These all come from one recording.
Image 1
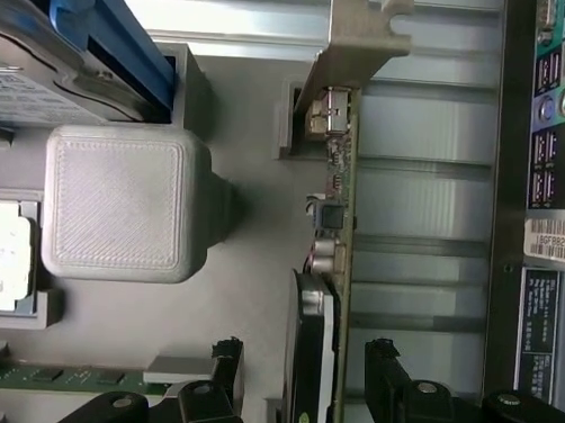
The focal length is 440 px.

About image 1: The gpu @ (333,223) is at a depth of 5.9 in.
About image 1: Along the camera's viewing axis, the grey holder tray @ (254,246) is 8.7 in out.
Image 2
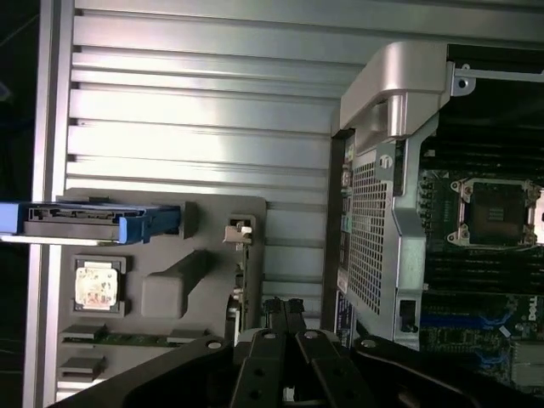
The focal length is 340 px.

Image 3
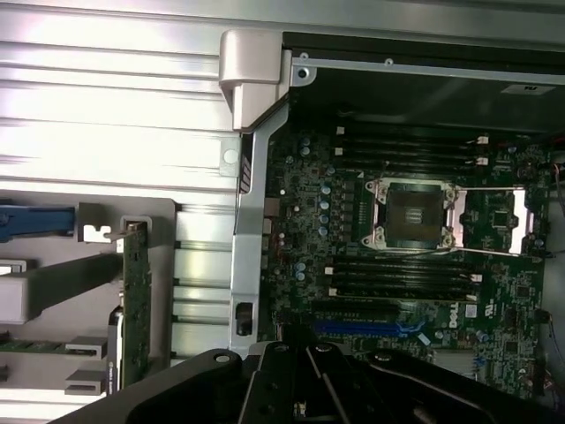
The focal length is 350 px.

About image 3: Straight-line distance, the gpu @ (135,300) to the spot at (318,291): 6.8 in.
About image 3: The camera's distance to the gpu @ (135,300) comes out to 12.1 in.
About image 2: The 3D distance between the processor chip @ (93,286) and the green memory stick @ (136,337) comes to 2.8 in.
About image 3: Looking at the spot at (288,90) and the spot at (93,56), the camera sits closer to the spot at (288,90).
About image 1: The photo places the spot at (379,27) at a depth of 3.9 in.
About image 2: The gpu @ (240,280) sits 11.5 in from the camera.
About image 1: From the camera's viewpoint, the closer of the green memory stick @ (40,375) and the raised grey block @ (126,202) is the raised grey block.
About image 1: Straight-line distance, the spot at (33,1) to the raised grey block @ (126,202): 1.8 in.
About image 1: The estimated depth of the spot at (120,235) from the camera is 3.1 in.
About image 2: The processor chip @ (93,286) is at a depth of 13.7 in.
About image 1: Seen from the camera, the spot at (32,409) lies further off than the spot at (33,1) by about 5.3 in.
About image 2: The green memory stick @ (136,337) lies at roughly 13.9 in from the camera.
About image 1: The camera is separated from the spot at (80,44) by 4.0 in.
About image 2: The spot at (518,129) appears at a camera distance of 13.8 in.
